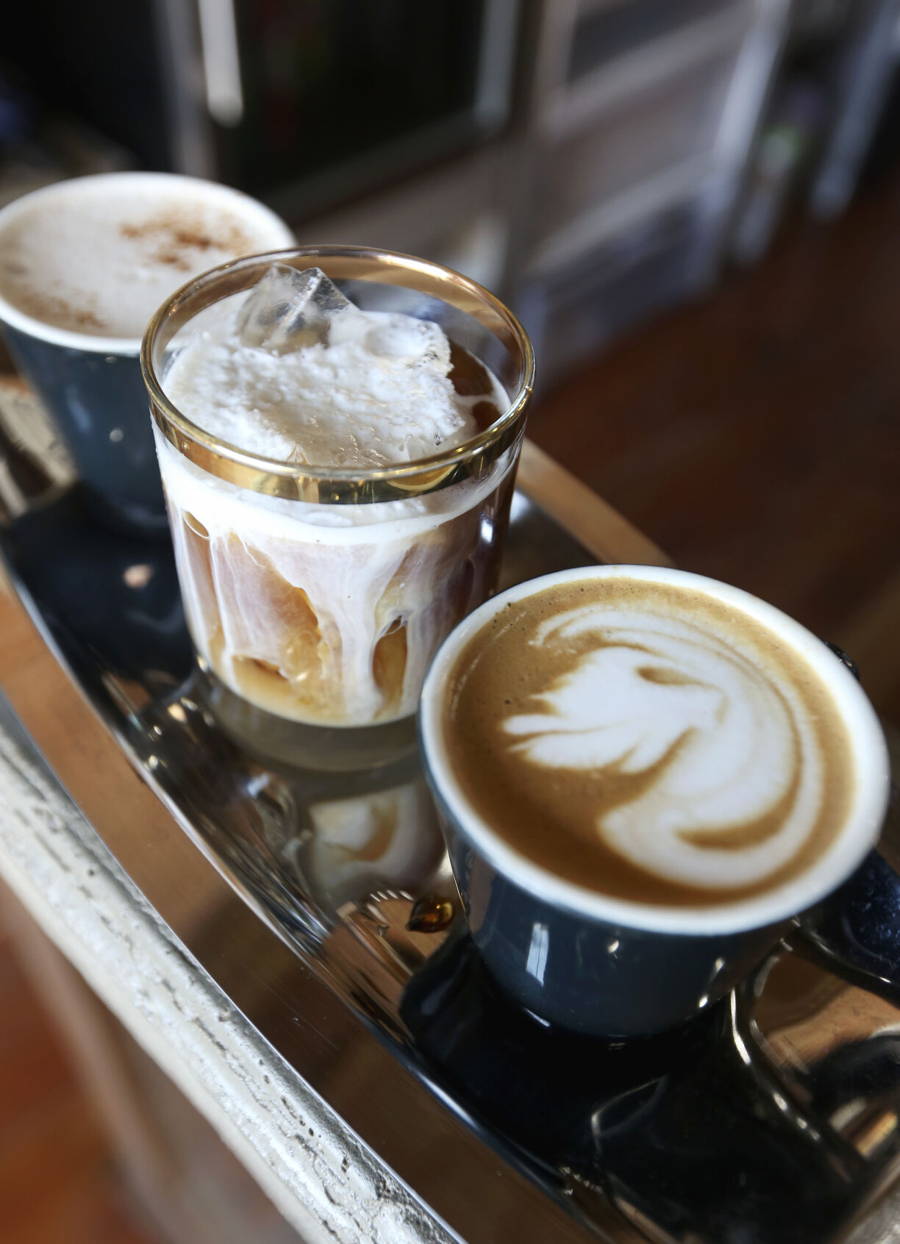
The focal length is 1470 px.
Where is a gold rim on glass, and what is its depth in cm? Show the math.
Position in the image: (339, 478)
Edges: (145, 377), (533, 381)
Size in pixels = sqrt((533 - 145)^2 + (381 - 377)^2) = 388 px
Physical size ≈ 7.7 cm
Depth = focal length * physical size / size in pixels = 1470 * 7.7 / 388 = 29.2 cm
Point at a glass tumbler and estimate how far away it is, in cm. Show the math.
Position in the image: (336, 534)
Edges: (291, 762), (393, 254)
Size in pixels = sqrt((393 - 291)^2 + (762 - 254)^2) = 518 px
Physical size ≈ 10.9 cm
Depth = focal length * physical size / size in pixels = 1470 * 10.9 / 518 = 30.9 cm
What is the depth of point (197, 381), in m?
0.306
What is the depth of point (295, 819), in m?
0.330
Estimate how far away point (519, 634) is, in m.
0.291
